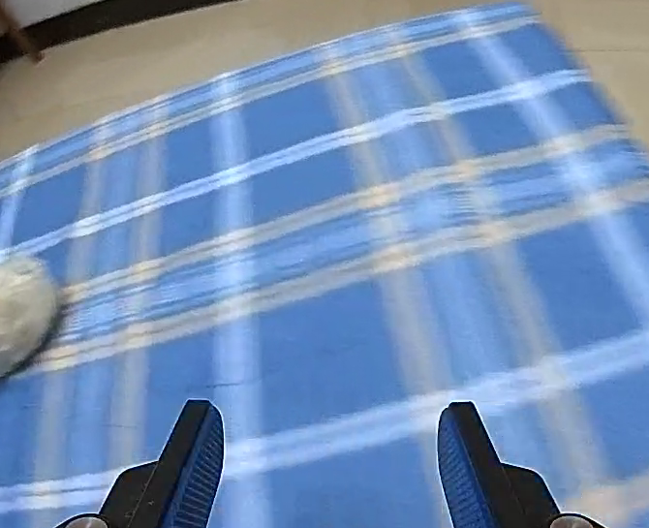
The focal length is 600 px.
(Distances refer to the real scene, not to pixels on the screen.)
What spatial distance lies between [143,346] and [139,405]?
2.9 centimetres

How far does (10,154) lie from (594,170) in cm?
178.6

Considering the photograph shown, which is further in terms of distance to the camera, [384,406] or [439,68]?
[439,68]

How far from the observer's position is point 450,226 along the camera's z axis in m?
0.235

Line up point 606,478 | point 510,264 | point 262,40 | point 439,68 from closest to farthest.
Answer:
point 606,478 → point 510,264 → point 439,68 → point 262,40

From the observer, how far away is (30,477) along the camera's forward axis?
0.213 m

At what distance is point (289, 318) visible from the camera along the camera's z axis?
0.229 meters

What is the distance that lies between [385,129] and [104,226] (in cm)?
15.4

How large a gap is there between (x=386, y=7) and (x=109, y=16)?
106.5 centimetres

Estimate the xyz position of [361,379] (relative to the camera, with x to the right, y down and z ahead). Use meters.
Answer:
(0.013, 0.040, 0.203)

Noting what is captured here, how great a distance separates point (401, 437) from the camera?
185 mm

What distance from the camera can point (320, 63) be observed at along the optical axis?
0.344 meters

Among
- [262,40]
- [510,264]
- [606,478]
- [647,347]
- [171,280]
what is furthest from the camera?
[262,40]

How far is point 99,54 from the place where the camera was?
6.197ft

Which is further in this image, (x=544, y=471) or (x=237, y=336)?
(x=237, y=336)

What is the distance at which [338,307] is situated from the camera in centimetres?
22.5

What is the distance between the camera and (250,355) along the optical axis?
0.223 m

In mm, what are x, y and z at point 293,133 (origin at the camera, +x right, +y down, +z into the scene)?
(-16, -67, 304)

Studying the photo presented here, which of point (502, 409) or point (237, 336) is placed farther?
point (237, 336)

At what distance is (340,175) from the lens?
0.895 feet

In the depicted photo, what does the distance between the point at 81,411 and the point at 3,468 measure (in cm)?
4.7

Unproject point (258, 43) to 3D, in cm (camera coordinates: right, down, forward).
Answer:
(-18.6, -61.3, 158.0)

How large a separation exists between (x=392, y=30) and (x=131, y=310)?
0.228 m
